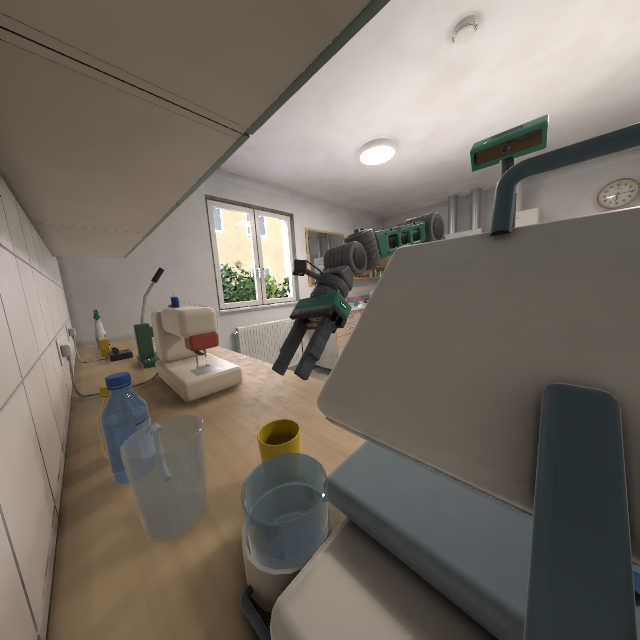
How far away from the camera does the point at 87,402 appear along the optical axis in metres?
0.758

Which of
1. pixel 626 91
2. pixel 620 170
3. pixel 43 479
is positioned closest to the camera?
pixel 43 479

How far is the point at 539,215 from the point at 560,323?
4.145 metres

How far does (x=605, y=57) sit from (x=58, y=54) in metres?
2.584

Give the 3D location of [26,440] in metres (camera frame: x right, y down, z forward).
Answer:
(-0.371, 0.152, 0.294)

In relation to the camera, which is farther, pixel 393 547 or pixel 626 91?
pixel 626 91

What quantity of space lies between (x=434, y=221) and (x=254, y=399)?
744 mm

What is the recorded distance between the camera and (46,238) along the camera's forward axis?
0.921 m

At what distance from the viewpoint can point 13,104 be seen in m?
0.298

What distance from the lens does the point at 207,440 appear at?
52.2 cm

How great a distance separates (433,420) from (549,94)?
2669mm

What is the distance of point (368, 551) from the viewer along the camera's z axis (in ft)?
0.738

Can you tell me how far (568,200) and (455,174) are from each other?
1435mm

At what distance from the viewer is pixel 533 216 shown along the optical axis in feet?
9.395

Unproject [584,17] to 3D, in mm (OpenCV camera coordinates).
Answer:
(1299, -1485, 1144)

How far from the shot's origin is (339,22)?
228 mm

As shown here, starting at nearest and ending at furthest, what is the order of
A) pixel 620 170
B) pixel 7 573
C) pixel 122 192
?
pixel 7 573 < pixel 122 192 < pixel 620 170

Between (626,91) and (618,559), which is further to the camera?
(626,91)

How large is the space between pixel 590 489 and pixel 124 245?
5.071ft

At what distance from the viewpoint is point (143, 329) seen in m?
1.116

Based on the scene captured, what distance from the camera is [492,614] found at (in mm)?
162

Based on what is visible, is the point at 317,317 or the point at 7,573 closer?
the point at 7,573

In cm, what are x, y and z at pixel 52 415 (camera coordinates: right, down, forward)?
(-53.8, 19.2, 46.8)
